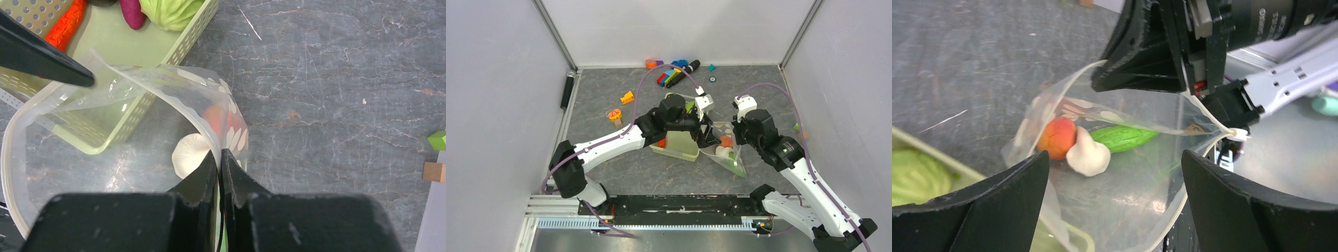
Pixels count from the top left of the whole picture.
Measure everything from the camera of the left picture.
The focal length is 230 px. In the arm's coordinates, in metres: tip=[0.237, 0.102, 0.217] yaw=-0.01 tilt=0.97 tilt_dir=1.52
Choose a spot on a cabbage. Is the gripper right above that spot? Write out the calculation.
Cabbage: at (170, 10)
Spot straight below the gripper: (213, 148)
Error right in the picture ≈ -0.058 m
Error up in the picture ≈ 0.179 m
Picture right, in the arm's axes = (cos(yaw), sin(yaw)) = (cos(-0.01), sin(-0.01)) = (1.000, -0.010)
Picture up, in the arm's axes = (-sin(yaw), cos(yaw)) = (0.010, 1.000)
Move = error right * picture right + error up * picture up = -0.058 * (1.000, -0.010) + 0.179 * (0.010, 1.000) = (-0.056, 0.180) m
Target = tip + move = (0.237, 0.102) + (-0.056, 0.180) = (0.181, 0.282) m
Length of the move = sqrt((-0.056)^2 + 0.180^2) = 0.189 m
Lined up (within 0.02 m)? 0.189 >= 0.02, so no
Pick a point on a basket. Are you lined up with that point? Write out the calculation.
Basket: at (184, 44)
Spot straight below the gripper: (213, 148)
Error right in the picture ≈ -0.041 m
Error up in the picture ≈ 0.145 m
Picture right, in the arm's axes = (cos(yaw), sin(yaw)) = (cos(-0.01), sin(-0.01)) = (1.000, -0.010)
Picture up, in the arm's axes = (-sin(yaw), cos(yaw)) = (0.010, 1.000)
Move = error right * picture right + error up * picture up = -0.041 * (1.000, -0.010) + 0.145 * (0.010, 1.000) = (-0.040, 0.145) m
Target = tip + move = (0.237, 0.102) + (-0.040, 0.145) = (0.197, 0.247) m
Length of the move = sqrt((-0.040)^2 + 0.145^2) = 0.150 m
Lined up (within 0.02 m)? 0.150 >= 0.02, so no
